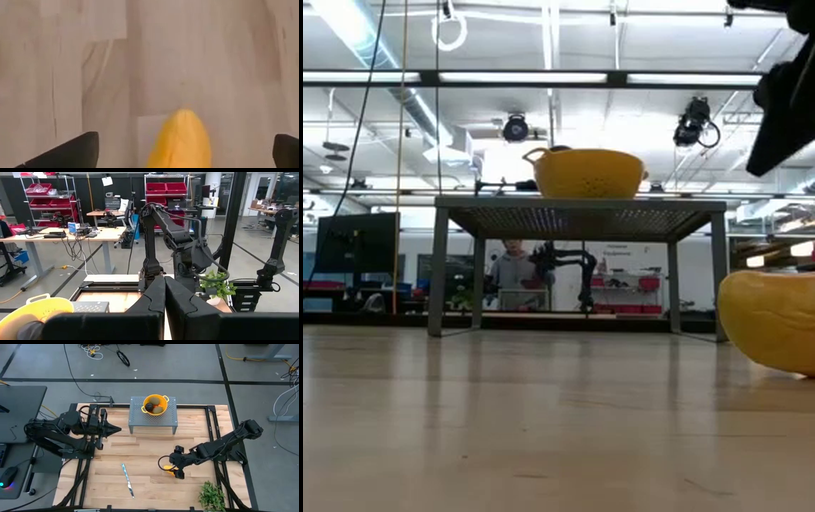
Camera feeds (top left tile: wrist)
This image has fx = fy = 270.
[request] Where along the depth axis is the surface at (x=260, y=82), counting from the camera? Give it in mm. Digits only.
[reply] 236
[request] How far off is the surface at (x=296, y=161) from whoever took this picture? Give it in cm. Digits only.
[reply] 8.7
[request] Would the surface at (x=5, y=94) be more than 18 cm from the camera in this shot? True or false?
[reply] True
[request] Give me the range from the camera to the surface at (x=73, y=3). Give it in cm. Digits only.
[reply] 29.0
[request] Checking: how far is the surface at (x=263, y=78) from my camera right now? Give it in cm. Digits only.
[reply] 23.7
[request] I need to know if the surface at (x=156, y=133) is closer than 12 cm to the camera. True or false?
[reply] False
